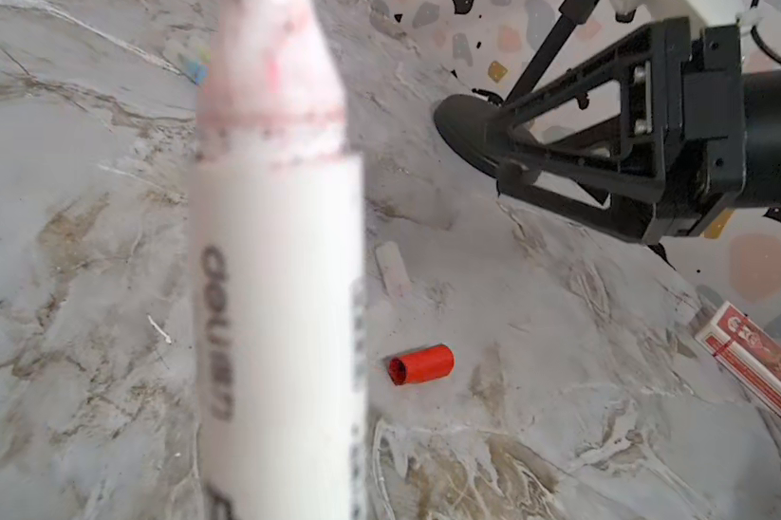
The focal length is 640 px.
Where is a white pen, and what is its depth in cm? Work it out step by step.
Pixel: (275, 179)
Opposite edges: (195, 307), (362, 304)
Size in the image = sqrt((362 - 195)**2 + (307 - 304)**2) = 167 px
Actual size ~ 1.3 cm
Distance from the camera = focal length * actual size / size in the image = 640 * 1.3 / 167 = 5.0 cm
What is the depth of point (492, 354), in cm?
41.4
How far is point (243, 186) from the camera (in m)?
0.05
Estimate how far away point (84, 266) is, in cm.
32.9
